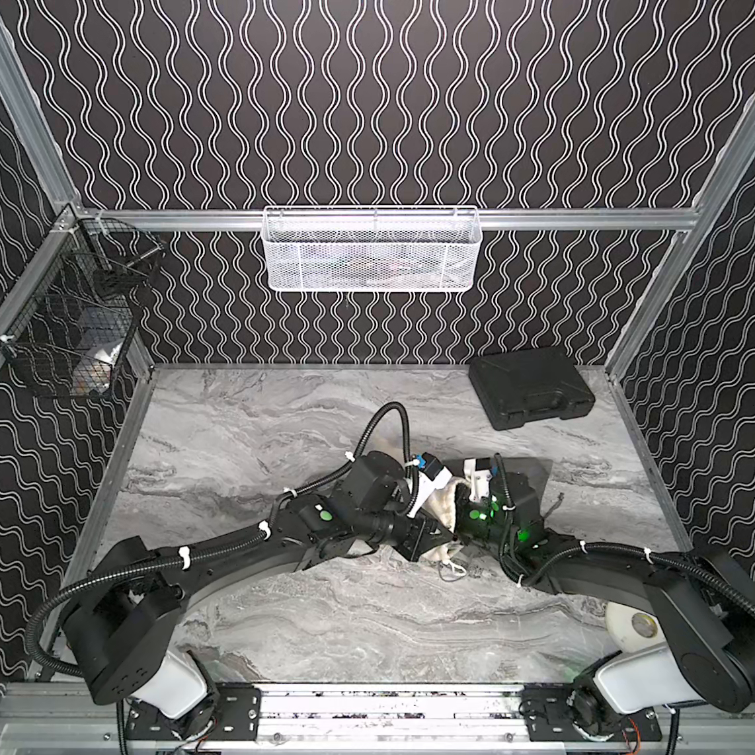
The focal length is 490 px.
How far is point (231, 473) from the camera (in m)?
1.036
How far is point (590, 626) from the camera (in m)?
0.846
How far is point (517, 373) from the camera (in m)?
1.148
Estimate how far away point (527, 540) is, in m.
0.715
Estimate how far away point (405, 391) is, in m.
1.191
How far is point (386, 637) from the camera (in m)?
0.839
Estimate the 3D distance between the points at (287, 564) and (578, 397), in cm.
81.5
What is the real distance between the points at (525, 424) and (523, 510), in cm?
45.1
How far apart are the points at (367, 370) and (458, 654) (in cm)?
67.1
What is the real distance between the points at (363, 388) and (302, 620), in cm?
55.1
